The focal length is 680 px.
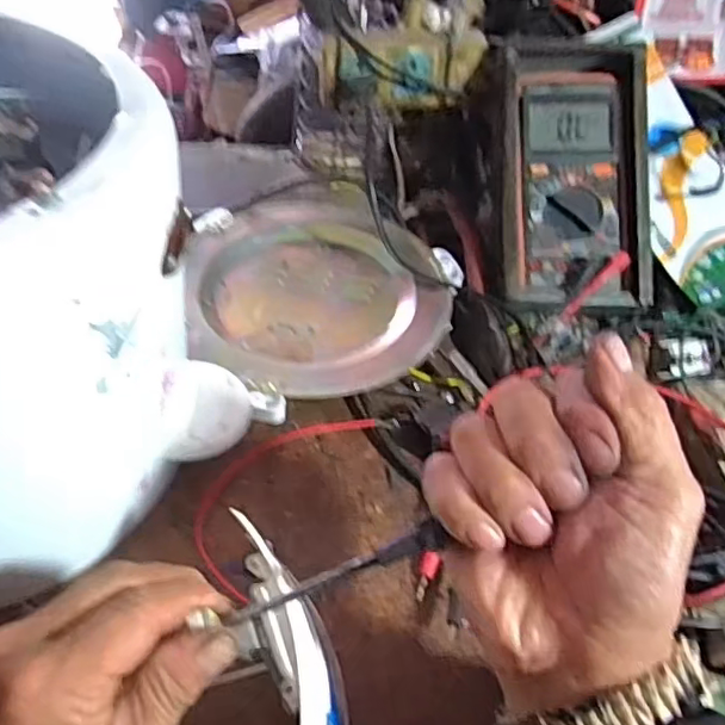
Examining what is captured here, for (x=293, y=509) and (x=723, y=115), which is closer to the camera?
(x=293, y=509)

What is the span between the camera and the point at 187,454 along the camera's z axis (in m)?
0.378

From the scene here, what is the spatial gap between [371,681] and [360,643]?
0.064 ft

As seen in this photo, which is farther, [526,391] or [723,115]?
[723,115]

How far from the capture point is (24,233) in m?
0.224

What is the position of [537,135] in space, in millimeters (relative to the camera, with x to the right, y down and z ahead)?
(134, -177, 539)

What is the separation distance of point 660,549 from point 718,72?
1.751 feet

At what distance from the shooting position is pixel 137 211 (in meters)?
0.270

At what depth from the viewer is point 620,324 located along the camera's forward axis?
0.555m

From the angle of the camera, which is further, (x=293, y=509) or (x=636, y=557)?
(x=293, y=509)

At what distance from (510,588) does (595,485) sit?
48 mm

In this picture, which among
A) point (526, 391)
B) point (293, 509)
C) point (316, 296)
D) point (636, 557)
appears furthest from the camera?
point (316, 296)

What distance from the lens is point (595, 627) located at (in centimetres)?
23.8

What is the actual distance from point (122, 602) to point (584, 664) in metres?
0.166

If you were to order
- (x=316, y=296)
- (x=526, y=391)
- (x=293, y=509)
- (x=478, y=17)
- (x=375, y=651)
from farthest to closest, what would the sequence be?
(x=478, y=17) > (x=316, y=296) > (x=293, y=509) > (x=375, y=651) > (x=526, y=391)

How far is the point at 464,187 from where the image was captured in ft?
2.116

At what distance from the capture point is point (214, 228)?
0.555 m

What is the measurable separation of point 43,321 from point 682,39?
2.064ft

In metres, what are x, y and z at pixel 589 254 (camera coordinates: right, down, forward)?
(0.167, -0.080, 0.518)

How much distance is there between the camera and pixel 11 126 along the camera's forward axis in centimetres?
32.3

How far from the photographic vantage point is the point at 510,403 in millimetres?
264

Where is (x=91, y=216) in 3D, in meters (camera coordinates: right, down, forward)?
(-0.102, -0.055, 0.245)

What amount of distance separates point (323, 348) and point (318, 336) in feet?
0.042
